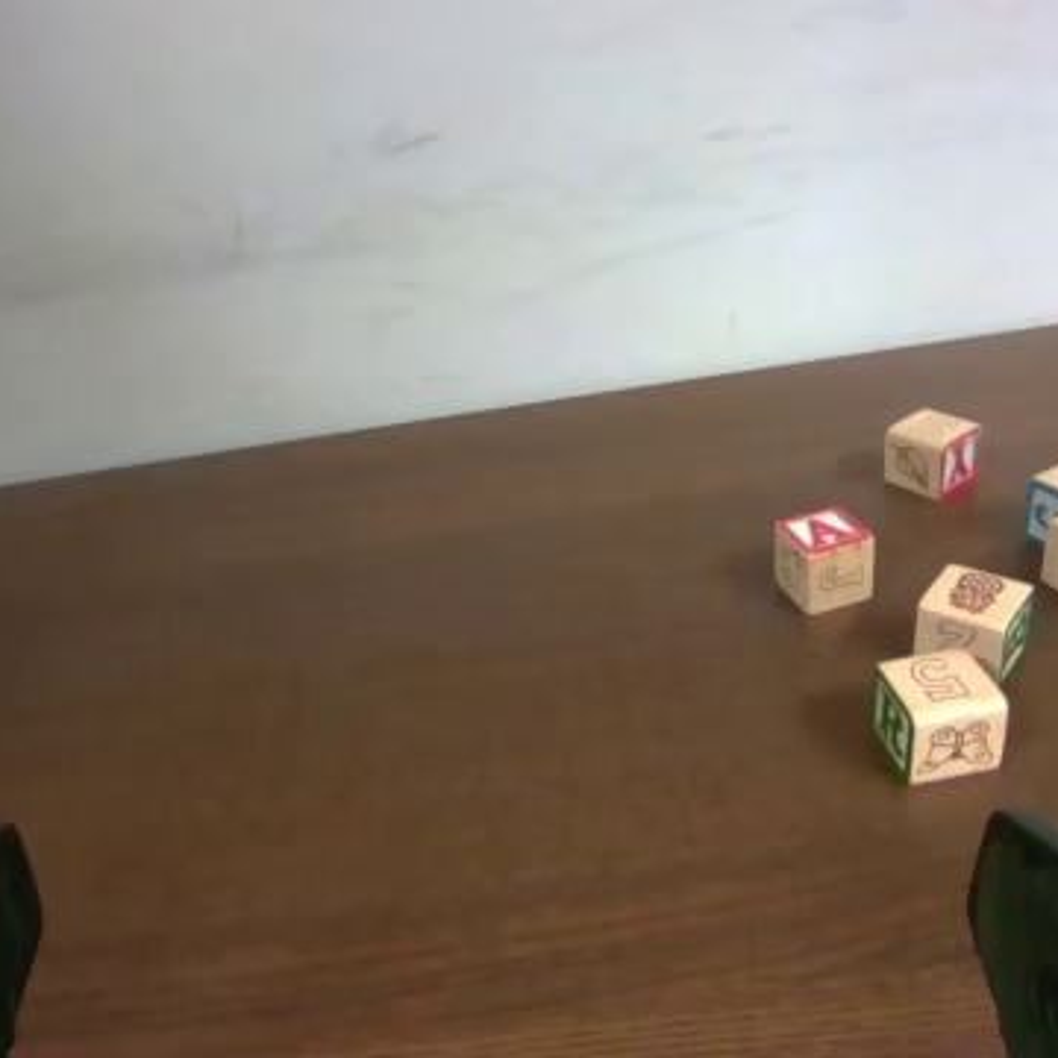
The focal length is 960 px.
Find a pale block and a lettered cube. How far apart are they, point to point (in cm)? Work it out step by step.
Pale block: at (974, 603), depth: about 33.8 cm
Lettered cube: at (941, 709), depth: about 29.8 cm
Offset in the image plane: about 4.2 cm
Depth offset = 33.8 - 29.8 = 4.0 cm
Total distance = sqrt(offset in the image plane^2 + depth offset^2) = sqrt(4.2^2 + 4.0^2) = 5.8 cm
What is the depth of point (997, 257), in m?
0.595
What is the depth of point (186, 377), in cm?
62.8
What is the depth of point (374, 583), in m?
0.472
